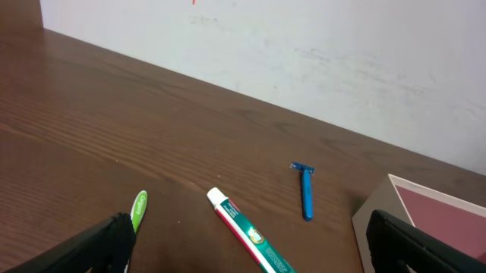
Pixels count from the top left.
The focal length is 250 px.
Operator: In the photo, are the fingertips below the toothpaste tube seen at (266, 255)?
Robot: No.
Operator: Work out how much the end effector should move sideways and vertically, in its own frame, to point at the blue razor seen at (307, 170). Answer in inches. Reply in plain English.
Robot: The in-plane displacement from the gripper axis to the blue razor seen at (307, 170) amounts to 4.0 inches right and 6.0 inches down.
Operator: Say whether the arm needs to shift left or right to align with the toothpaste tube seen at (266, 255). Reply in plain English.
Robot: In the photo, the toothpaste tube seen at (266, 255) is found to the right of the gripper.
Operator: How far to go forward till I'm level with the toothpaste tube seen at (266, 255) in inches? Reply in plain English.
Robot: The forward offset of the toothpaste tube seen at (266, 255) from the gripper's fingertips along the tool axis is 4.1 inches.
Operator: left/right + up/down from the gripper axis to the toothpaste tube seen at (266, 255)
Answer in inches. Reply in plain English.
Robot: To line the gripper up with the toothpaste tube seen at (266, 255) in its own frame, it should move 0.9 inches right and 5.9 inches down.
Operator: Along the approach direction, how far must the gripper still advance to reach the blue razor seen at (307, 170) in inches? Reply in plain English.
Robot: Only counting the approach direction, the blue razor seen at (307, 170) is forward of the fingertip plane by 10.5 inches.
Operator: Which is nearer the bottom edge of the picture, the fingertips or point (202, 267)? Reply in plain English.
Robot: Point (202, 267) is nearer the bottom of the picture than the fingertips.
